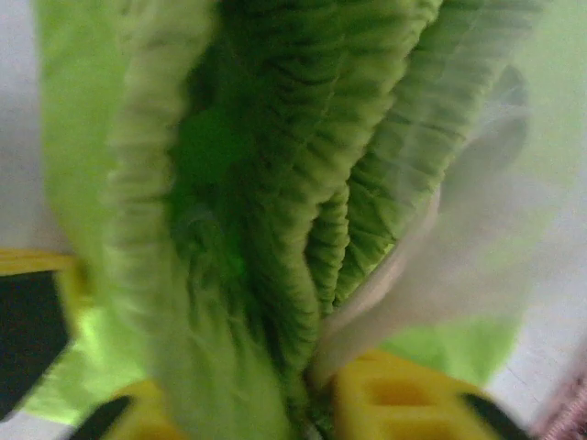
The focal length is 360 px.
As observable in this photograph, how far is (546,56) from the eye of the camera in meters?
0.21

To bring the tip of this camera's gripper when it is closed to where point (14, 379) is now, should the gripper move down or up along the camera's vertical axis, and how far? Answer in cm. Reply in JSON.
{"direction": "down", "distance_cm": 2.5}

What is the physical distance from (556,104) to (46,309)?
299mm

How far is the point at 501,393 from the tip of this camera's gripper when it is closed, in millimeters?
281

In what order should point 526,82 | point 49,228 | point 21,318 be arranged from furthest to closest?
point 526,82 → point 49,228 → point 21,318

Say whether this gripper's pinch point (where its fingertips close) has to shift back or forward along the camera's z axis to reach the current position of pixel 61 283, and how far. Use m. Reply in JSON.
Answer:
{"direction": "forward", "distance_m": 0.055}

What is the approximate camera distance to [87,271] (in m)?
0.17

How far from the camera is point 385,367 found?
7.3 cm

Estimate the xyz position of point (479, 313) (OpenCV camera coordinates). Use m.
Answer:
(0.133, 0.065, 0.250)

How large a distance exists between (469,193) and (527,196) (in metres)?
0.05

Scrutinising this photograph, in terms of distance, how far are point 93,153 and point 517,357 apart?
32.7 centimetres

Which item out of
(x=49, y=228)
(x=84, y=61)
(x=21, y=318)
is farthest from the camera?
(x=49, y=228)

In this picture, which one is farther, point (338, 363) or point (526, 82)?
point (526, 82)

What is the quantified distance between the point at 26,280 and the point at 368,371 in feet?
0.42

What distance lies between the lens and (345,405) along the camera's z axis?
63mm

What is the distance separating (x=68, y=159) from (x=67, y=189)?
0.047 ft

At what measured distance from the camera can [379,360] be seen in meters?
0.08

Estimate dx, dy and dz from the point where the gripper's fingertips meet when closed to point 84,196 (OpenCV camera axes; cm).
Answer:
(-9.7, -4.7, 7.5)

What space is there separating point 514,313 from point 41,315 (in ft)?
0.97

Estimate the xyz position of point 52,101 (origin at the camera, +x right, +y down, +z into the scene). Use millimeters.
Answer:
(-107, -54, 161)

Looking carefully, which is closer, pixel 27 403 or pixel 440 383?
pixel 440 383

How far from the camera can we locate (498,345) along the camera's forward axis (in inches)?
10.61

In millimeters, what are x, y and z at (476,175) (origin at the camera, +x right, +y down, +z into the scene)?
(119, -29, 227)

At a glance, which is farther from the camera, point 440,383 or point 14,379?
point 14,379

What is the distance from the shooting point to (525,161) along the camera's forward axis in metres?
0.23

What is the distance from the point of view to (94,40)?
150mm

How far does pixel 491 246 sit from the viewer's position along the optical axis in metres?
0.24
